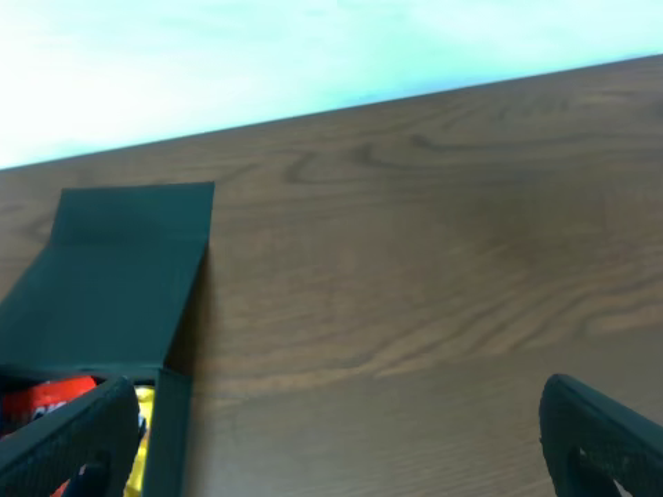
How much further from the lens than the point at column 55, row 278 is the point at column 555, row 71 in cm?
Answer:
11.7
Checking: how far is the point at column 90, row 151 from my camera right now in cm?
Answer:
62.5
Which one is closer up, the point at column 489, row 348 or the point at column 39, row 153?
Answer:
point at column 489, row 348
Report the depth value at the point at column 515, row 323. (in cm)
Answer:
47.2
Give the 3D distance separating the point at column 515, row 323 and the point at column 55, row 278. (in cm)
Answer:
50.2
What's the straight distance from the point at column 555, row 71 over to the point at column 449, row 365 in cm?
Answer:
43.7
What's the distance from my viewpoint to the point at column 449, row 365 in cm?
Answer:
45.9
